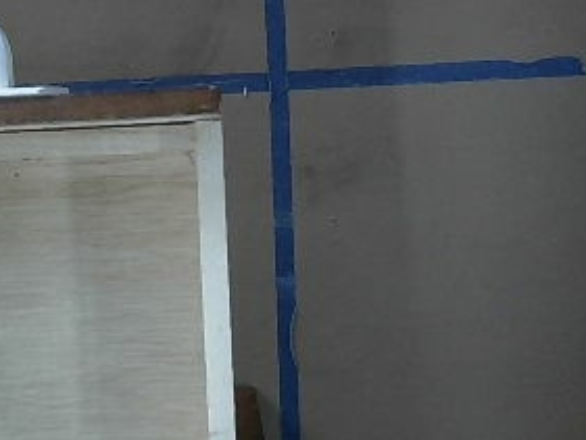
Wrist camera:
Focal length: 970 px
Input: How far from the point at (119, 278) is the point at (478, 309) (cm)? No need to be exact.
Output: Straight line: 21cm.
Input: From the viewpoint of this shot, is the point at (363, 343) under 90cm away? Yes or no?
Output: Yes
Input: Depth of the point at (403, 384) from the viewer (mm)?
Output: Estimated at 521mm.
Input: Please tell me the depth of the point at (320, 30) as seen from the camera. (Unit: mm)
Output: The camera is 486mm from the point at (320, 30).
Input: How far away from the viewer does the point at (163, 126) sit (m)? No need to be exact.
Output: About 0.33m from the camera.
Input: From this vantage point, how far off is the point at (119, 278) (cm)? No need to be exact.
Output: Approximately 38cm.
